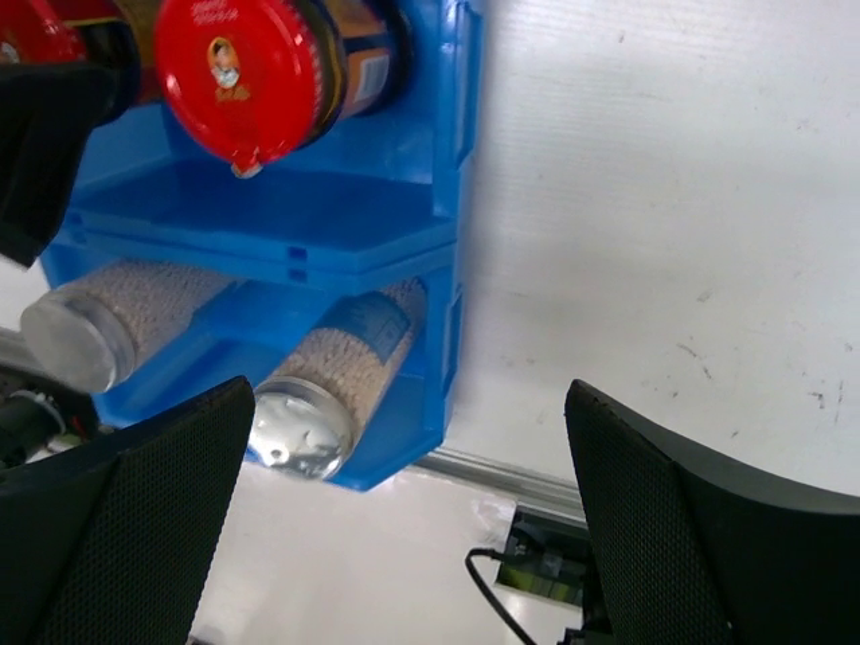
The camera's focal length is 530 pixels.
Need depth of the blue bin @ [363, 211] from the camera. Give it in cm. Round it. Digits only.
29
How far in the gripper's pointing direction does the red-capped jar @ [105, 32] lie beyond the fingertips? Give it in cm. Round it. Digits only.
15
Are the gripper and the blue bin aligned to within 3 cm? Return a boolean.
False
